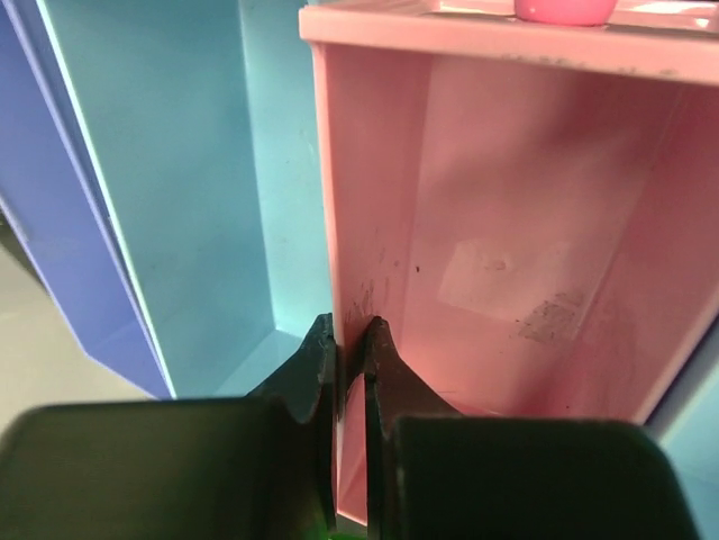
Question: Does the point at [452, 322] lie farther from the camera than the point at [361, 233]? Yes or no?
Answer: yes

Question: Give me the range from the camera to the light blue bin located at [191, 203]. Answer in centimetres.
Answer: 16.8

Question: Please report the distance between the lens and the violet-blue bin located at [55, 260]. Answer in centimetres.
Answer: 19.2

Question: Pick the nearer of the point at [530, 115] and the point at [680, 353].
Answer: point at [680, 353]

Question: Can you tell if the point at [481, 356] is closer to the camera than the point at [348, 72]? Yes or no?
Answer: no

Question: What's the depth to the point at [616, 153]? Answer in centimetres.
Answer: 13.1

